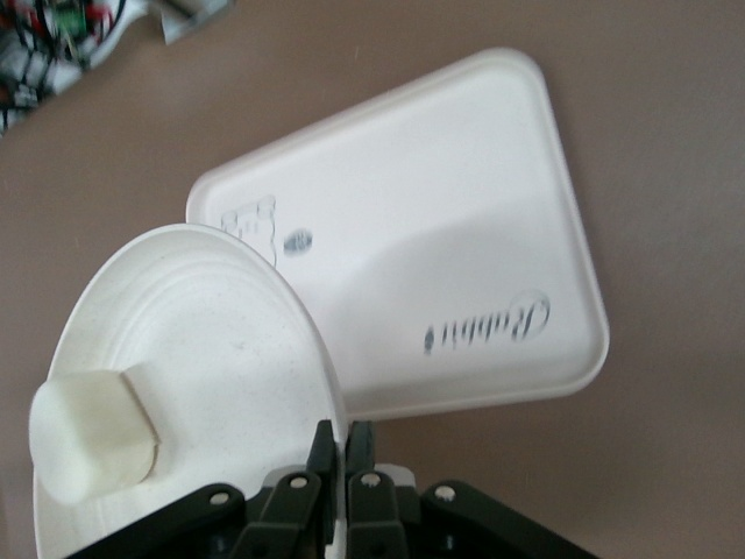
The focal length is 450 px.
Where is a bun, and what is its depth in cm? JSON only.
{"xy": [93, 433], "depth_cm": 20.8}
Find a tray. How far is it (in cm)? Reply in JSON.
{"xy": [466, 233], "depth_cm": 29.8}
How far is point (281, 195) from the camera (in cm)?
36.0
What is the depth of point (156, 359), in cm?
22.9
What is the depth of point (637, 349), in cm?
26.2
